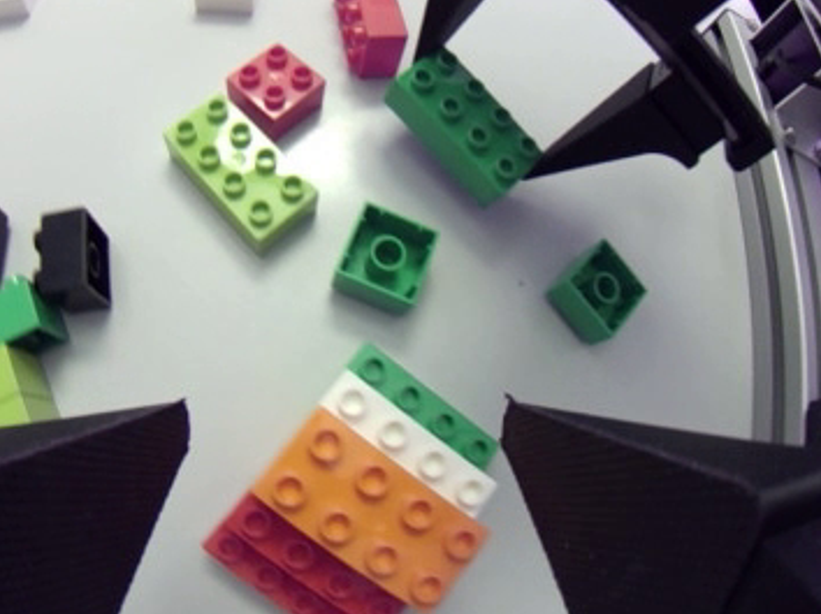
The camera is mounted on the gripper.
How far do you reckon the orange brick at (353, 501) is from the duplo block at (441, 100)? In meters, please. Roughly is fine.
about 0.15 meters

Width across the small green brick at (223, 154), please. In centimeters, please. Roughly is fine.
about 3 centimeters

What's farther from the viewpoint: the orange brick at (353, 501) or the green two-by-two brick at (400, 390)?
the green two-by-two brick

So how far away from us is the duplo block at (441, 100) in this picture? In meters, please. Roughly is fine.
about 0.20 meters

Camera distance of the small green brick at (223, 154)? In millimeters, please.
about 201 millimeters

